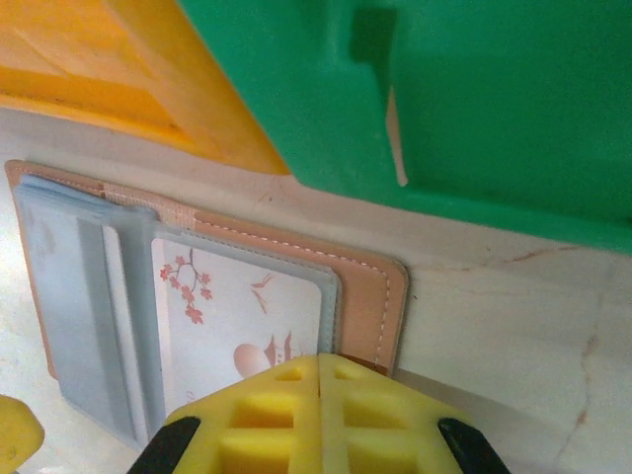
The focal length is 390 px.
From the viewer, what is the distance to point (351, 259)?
0.288 feet

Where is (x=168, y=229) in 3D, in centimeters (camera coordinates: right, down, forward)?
(-4.2, -0.2, 11.1)

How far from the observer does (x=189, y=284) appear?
4.21 inches

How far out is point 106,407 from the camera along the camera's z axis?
0.147m

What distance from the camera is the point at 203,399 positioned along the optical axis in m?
0.070

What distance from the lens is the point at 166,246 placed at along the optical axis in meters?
0.109

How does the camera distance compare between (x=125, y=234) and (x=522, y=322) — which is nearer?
(x=522, y=322)

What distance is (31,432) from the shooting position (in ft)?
0.354

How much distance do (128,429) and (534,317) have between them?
0.143m

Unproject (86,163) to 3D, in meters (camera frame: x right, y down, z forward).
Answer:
(-0.078, -0.025, 0.133)

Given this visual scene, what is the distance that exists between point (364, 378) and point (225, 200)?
0.190ft

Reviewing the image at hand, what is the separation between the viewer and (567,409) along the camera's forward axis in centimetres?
7.5

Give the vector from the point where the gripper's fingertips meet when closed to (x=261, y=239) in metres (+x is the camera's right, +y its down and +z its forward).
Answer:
(-0.015, -0.033, 0.003)

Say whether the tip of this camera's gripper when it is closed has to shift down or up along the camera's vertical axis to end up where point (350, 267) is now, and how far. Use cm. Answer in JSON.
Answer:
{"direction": "up", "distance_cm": 2.7}

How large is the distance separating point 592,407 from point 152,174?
0.122m

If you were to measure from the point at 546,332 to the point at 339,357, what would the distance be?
0.042 metres

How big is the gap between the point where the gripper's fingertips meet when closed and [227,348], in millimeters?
28

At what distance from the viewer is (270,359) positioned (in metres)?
0.099

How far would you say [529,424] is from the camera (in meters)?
0.080

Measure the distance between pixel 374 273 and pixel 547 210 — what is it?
3.5 cm

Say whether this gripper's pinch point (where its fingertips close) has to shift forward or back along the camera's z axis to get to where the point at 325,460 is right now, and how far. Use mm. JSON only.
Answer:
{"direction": "back", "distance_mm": 40}

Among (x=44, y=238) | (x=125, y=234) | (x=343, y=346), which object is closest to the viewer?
(x=343, y=346)

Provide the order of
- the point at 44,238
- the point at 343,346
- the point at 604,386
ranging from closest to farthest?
1. the point at 604,386
2. the point at 343,346
3. the point at 44,238

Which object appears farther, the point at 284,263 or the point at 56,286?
the point at 56,286

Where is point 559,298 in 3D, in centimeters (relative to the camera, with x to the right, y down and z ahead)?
(4.5, 1.1, 7.1)

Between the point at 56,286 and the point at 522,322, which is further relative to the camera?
the point at 56,286

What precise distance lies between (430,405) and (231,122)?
0.187 feet
